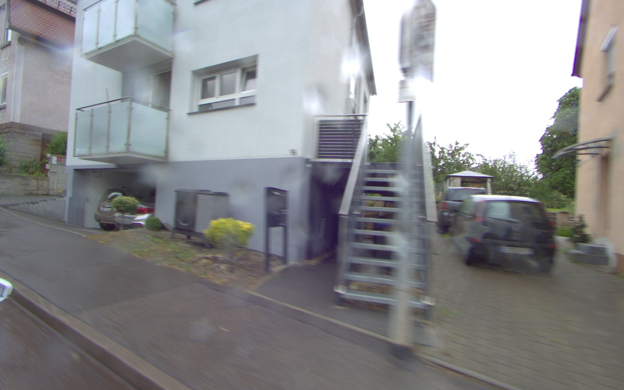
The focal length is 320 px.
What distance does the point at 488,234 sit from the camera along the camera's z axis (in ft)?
20.8

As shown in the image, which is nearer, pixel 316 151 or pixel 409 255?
pixel 409 255

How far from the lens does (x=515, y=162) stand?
32020 mm

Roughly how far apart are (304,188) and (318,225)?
5.34 ft

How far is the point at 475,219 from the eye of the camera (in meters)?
6.55

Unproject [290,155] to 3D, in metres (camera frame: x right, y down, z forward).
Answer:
(-0.48, -0.95, 6.56)

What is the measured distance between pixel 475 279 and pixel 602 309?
1731 mm

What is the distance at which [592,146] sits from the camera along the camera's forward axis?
7952 mm

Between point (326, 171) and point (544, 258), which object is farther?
point (326, 171)

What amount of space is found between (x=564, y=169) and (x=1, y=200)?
41.4 meters

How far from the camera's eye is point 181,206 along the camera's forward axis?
23.0 feet

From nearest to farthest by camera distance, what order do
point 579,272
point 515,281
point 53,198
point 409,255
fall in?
1. point 409,255
2. point 515,281
3. point 579,272
4. point 53,198

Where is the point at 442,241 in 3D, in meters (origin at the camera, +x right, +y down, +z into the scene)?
(3.68, 1.05, 9.16)

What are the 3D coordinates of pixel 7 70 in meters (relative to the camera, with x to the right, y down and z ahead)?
(-14.61, -6.12, 15.33)

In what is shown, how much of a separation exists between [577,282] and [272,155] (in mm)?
6230

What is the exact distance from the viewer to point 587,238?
820cm

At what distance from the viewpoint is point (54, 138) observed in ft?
47.7

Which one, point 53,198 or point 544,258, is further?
point 53,198

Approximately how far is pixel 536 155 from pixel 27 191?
44223 millimetres

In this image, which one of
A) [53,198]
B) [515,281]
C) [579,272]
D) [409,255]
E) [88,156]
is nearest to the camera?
[409,255]

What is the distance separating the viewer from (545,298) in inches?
195

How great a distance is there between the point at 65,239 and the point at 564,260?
35.6ft

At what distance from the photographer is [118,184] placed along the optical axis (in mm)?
12959
